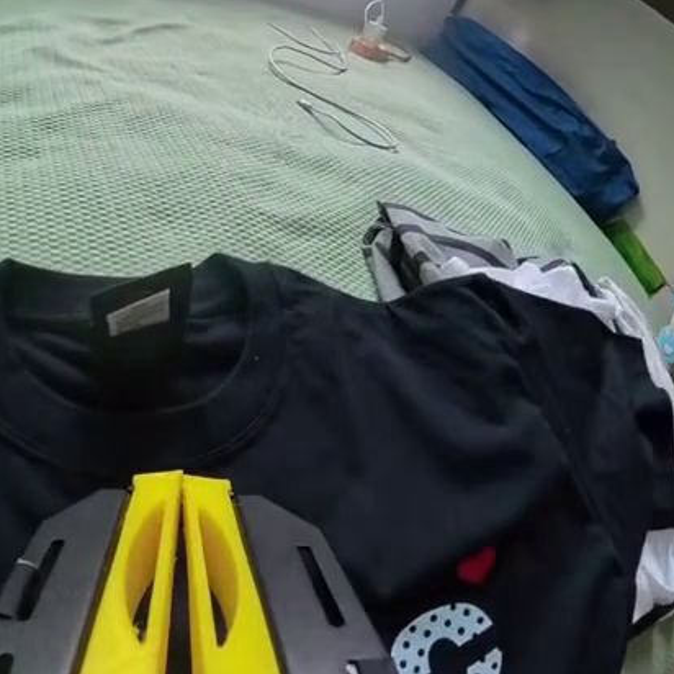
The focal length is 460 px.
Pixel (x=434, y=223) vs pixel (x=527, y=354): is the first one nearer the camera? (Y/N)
N
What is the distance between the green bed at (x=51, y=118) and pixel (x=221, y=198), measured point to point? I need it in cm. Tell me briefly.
That's roughly 21.0 cm.
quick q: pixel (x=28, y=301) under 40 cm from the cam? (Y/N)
Y
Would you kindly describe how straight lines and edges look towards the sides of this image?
They look curved, as if seen through a wide-angle lens.
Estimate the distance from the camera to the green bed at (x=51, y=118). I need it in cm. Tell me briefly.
Its depth is about 41.8 cm.
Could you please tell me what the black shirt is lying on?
A light green textured cover
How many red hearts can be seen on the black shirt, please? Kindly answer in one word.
One
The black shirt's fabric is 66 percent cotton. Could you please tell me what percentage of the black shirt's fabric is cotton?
The black shirt's fabric is 66 percent cotton.
